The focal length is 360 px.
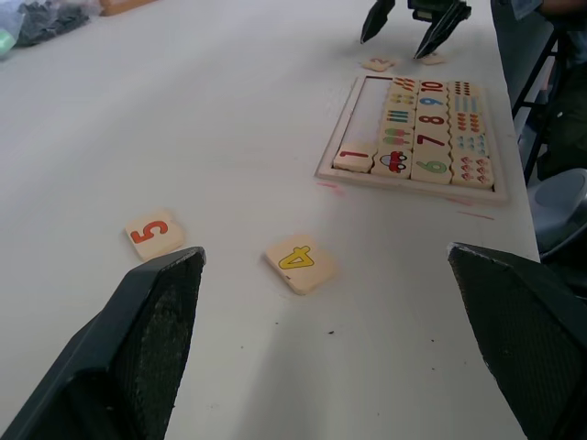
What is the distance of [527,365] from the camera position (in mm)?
69

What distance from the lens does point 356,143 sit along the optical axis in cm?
29.7

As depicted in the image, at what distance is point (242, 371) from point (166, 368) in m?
0.10

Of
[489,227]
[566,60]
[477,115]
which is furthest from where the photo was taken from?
[566,60]

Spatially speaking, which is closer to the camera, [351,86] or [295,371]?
[295,371]

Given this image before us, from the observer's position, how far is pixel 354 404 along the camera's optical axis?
0.15 meters

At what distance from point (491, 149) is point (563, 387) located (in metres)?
0.27

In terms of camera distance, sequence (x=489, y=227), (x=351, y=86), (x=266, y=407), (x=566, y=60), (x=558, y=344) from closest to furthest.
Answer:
(x=558, y=344) → (x=266, y=407) → (x=489, y=227) → (x=351, y=86) → (x=566, y=60)

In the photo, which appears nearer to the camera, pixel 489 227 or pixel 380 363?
pixel 380 363

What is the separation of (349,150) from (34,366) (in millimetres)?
240

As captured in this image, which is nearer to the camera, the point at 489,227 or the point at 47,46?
the point at 489,227

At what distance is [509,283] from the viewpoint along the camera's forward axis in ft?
0.25

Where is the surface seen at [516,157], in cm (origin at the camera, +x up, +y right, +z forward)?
(4.9, 17.8, 28.6)

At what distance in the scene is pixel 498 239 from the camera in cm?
22.2

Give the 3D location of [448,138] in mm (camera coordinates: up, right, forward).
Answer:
(66, 128, 297)

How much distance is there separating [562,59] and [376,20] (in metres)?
0.98

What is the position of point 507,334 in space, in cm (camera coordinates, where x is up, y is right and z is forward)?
(-2.4, 4.5, 7.5)

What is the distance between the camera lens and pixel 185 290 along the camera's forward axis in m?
0.09

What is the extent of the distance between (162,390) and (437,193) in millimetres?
228

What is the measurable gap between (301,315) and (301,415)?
1.91 inches

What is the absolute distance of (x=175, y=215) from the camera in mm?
246

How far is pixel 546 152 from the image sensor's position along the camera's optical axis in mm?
997

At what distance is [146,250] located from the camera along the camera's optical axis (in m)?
0.22
